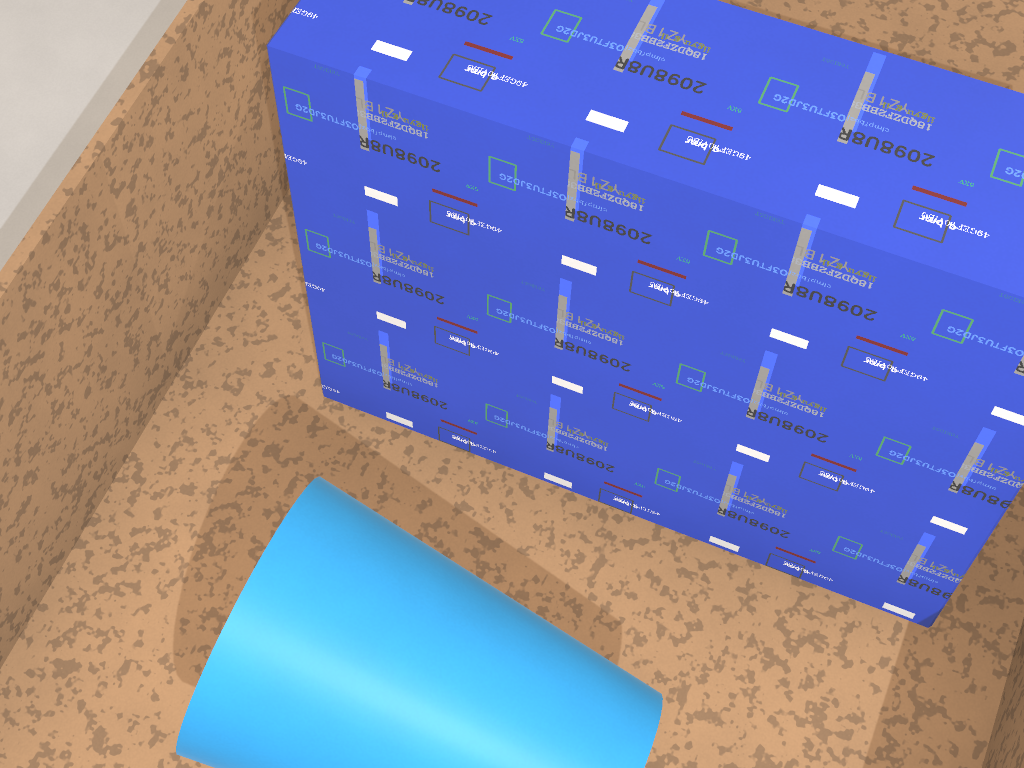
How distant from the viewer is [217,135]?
1.549 feet

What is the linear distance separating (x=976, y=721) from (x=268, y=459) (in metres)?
0.241

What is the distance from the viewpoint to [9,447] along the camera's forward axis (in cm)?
41.7

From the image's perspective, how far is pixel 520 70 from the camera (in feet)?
1.173

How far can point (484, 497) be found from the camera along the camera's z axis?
0.484 m

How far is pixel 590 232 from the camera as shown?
0.367m

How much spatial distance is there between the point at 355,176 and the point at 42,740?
20.3 centimetres

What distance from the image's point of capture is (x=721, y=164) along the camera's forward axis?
13.48 inches

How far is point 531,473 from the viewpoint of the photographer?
18.85 inches

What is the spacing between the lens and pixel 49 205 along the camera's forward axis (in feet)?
1.310

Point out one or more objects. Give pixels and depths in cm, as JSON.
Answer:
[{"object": "cup", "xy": [400, 663], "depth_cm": 36.1}]

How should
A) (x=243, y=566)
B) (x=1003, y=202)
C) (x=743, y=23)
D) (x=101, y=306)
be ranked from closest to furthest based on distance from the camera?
(x=1003, y=202) → (x=743, y=23) → (x=101, y=306) → (x=243, y=566)

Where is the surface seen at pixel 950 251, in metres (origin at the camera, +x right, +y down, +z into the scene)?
(0.099, -0.030, 0.330)

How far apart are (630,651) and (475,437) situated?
84 mm

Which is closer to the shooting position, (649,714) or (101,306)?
(649,714)

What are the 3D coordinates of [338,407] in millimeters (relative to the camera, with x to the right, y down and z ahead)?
(-59, 8, 500)

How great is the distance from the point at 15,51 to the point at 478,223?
28.7 centimetres

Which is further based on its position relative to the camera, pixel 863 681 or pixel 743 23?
pixel 863 681
